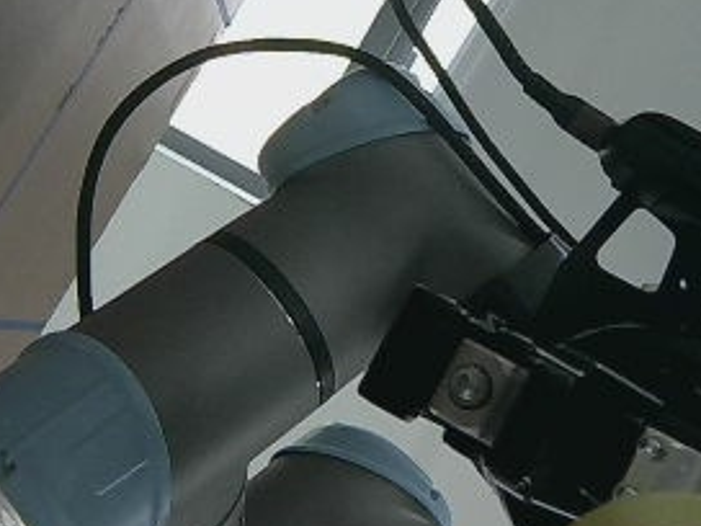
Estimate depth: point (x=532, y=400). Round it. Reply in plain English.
I'd say 28 centimetres.
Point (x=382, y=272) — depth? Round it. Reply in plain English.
44 centimetres from the camera.
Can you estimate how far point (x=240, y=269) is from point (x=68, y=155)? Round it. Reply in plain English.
About 70 centimetres.
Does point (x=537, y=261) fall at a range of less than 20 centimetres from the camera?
No.
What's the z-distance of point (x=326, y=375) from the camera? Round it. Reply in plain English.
Point (x=326, y=375) sits about 43 centimetres away.
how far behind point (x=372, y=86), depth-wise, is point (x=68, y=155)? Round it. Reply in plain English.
Roughly 61 centimetres farther from the camera.
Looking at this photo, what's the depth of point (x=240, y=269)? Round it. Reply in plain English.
That's 42 centimetres.
